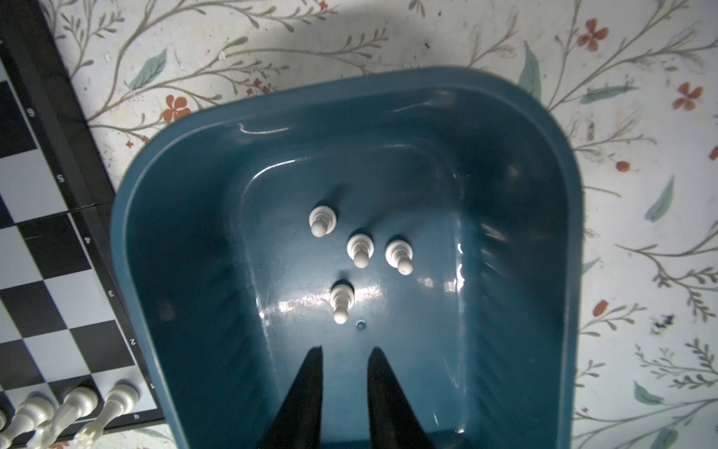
How far off is the spot at column 279, row 348 from whoever took this picture?
A: 170 millimetres
B: 88 millimetres

A: 170 millimetres

Out of the spot at column 331, row 163 and the spot at column 126, row 180, which is closer in?
A: the spot at column 126, row 180
B: the spot at column 331, row 163

A: the spot at column 126, row 180

I need to know: is the spot at column 358, row 149 nearer the camera than the spot at column 629, row 302 is?
A: Yes
B: No

A: Yes

